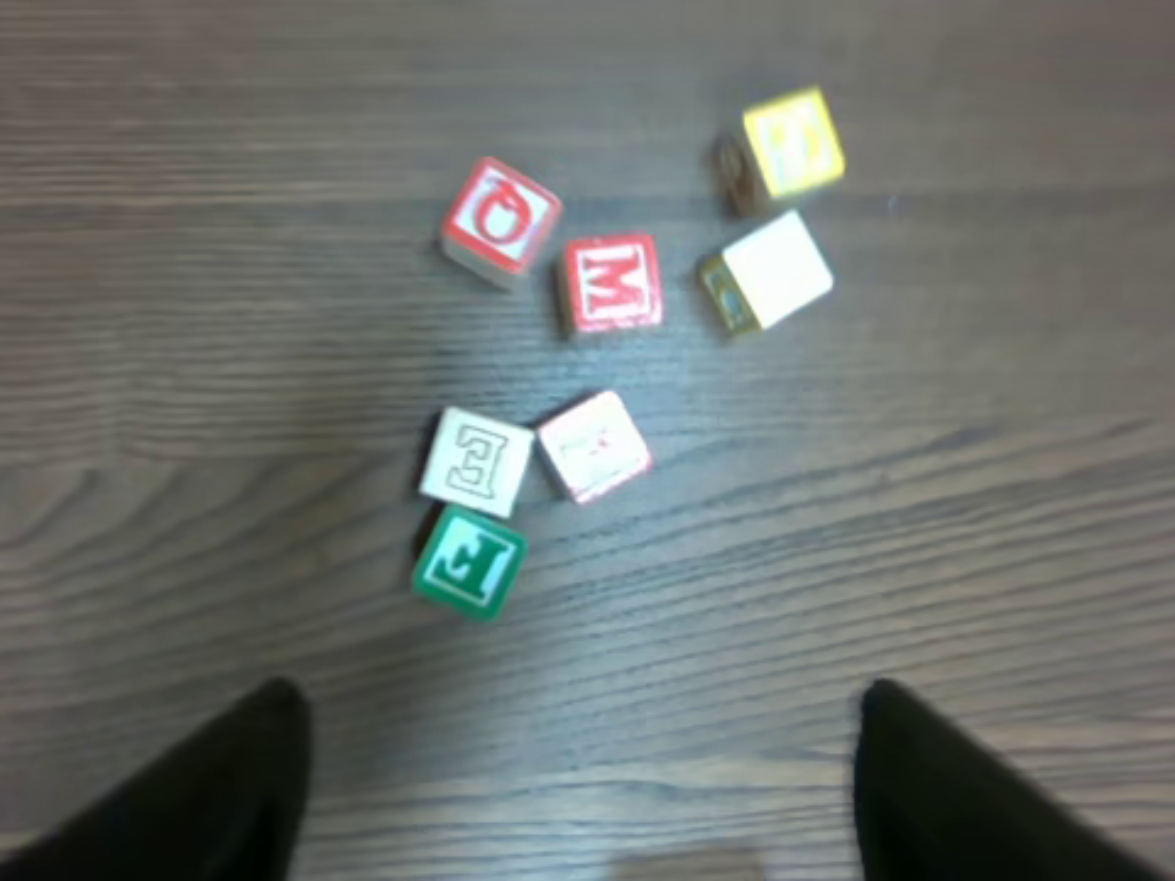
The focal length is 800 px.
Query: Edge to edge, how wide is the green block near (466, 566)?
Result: I'd put it at 1.2 inches.
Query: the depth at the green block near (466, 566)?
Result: About 10.1 inches from the camera.
